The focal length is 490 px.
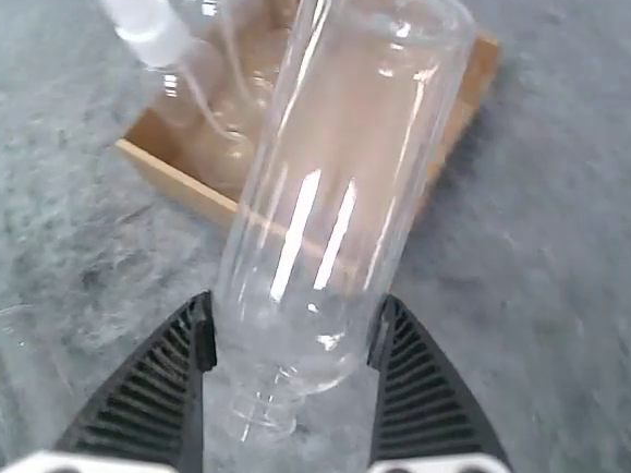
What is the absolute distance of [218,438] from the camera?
0.858 ft

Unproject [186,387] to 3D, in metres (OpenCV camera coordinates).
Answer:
(-0.025, 0.030, 0.098)

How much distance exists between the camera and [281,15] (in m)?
0.328

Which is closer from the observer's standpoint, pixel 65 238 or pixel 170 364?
pixel 170 364

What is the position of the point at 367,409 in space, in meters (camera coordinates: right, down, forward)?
(0.028, 0.091, 0.261)

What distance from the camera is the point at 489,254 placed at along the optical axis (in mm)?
284

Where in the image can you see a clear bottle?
(337, 155)

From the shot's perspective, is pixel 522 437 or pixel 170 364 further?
pixel 522 437

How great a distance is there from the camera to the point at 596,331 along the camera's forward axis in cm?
26.4

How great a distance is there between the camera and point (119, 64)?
1.182 ft

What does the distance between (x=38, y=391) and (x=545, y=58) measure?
0.374m

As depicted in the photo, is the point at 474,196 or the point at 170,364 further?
the point at 474,196

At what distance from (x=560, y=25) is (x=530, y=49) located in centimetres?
3.0

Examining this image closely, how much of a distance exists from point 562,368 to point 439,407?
0.200 metres

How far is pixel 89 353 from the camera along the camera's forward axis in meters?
0.283

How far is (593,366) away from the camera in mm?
258

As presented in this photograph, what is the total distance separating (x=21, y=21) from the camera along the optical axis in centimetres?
38.8

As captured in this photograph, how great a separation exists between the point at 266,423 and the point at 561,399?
0.504ft
